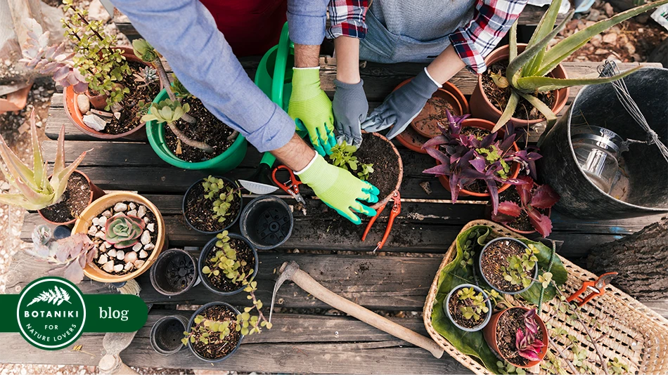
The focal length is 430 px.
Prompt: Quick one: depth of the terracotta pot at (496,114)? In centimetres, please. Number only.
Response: 90.8

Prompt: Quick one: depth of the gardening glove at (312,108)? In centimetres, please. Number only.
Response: 87.2

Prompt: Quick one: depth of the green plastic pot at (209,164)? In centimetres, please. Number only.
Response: 85.3

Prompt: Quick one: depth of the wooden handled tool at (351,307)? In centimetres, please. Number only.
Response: 87.5

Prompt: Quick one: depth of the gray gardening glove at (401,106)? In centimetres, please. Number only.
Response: 90.7

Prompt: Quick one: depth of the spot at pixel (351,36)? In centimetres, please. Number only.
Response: 81.0

